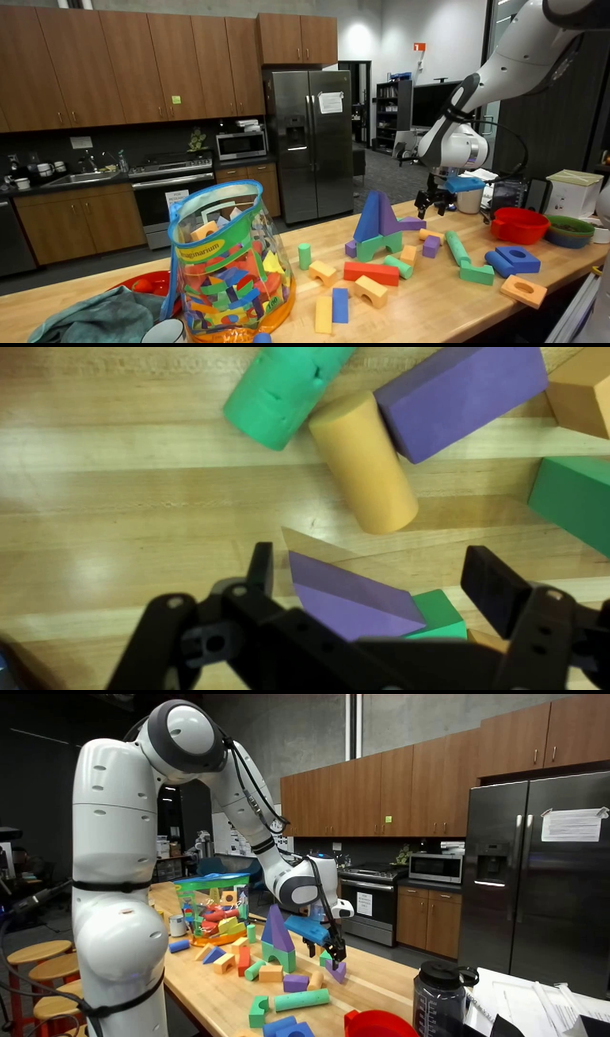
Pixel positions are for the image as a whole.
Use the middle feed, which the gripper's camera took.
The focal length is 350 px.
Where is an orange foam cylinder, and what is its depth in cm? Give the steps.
Location: (364, 463)
Opposite edges: (336, 399), (390, 532)
Size in the image = sqrt((390 - 336)^2 + (532 - 399)^2) = 144 px
Physical size: about 8.0 cm
Distance from the camera = focal length * physical size / size in the image = 350 * 8.0 / 144 = 19.4 cm
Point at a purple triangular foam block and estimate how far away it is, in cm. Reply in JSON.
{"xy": [351, 601], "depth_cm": 22.8}
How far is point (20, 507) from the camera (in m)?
0.212
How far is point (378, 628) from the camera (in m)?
0.241
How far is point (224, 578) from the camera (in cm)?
25.0
